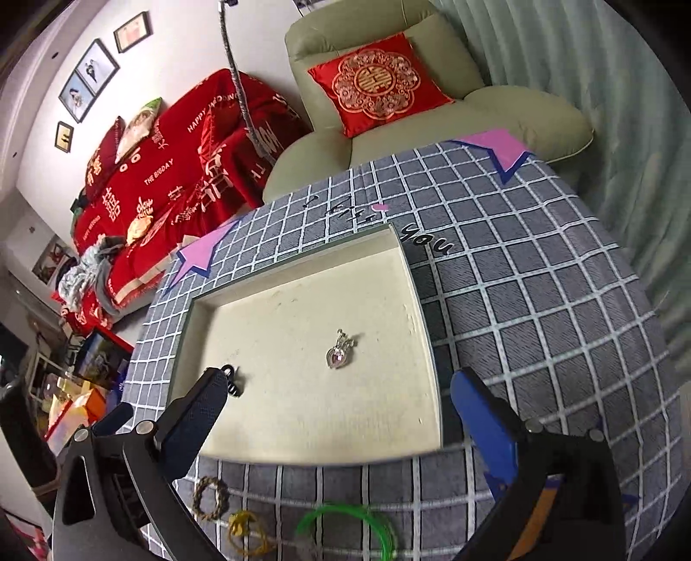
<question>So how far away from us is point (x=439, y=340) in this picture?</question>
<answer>209 mm</answer>
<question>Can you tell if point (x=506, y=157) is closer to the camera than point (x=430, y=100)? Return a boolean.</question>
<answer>True</answer>
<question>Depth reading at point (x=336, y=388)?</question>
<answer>220 mm</answer>
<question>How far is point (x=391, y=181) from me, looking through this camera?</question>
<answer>359 mm</answer>
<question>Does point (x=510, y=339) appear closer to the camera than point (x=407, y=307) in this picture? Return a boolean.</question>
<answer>True</answer>
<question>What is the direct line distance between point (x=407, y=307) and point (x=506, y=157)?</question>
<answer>288 mm</answer>
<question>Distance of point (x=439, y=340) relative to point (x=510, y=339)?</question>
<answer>62 mm</answer>
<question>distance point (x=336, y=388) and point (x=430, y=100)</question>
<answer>935 mm</answer>
